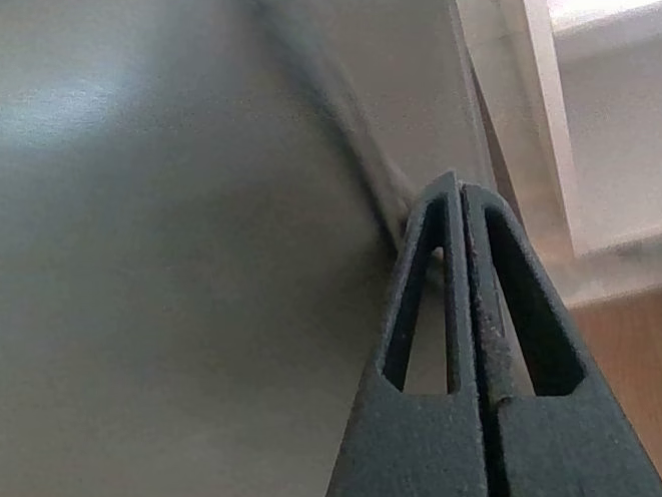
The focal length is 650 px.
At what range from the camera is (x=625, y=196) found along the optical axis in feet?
2.422

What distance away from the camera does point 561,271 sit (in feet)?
2.711

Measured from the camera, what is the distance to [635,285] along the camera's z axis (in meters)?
0.793

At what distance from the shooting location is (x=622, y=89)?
2.596 ft

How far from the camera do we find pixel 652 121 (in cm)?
76.7

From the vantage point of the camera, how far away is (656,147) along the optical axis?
74.7 centimetres
